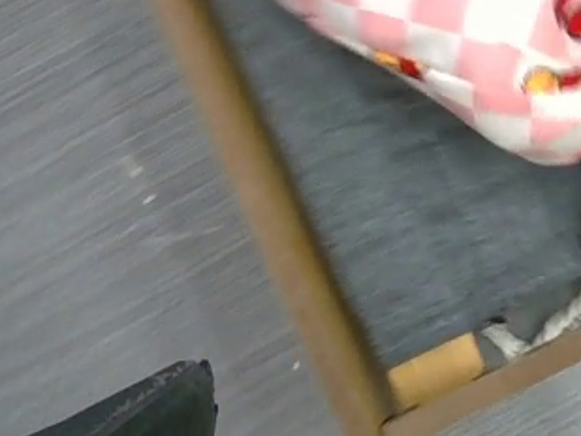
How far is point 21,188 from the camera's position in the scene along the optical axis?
0.410 m

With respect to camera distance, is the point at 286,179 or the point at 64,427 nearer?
the point at 64,427

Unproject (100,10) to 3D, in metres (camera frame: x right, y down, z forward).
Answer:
(-0.085, -0.096, 0.414)

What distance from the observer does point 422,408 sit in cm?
25.1

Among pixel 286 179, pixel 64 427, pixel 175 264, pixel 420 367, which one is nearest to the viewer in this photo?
pixel 64 427

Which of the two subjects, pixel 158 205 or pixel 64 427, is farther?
pixel 158 205

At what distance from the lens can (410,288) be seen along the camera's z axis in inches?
11.07

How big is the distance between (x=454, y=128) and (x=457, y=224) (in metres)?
0.036

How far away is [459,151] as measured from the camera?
28.9 cm

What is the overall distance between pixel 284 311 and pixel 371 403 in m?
0.115

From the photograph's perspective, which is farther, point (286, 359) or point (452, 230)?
point (286, 359)

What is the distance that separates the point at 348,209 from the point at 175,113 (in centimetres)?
13.6

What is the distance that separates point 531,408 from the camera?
0.338m

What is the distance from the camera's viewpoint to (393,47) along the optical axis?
0.228 metres

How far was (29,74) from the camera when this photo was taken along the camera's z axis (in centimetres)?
41.8

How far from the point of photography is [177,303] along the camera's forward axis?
1.260 ft

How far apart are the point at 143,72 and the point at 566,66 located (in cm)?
24.0

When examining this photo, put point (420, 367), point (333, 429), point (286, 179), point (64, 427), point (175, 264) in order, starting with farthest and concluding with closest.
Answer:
point (175, 264) → point (333, 429) → point (286, 179) → point (420, 367) → point (64, 427)

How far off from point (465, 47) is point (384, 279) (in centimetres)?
9.7

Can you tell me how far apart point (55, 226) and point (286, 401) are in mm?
135

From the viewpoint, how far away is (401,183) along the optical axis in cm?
29.0

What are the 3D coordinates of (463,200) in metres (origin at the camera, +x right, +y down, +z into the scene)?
(0.061, -0.007, 0.284)

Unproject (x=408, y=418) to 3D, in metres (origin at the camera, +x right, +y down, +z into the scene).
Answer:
(0.037, 0.063, 0.249)
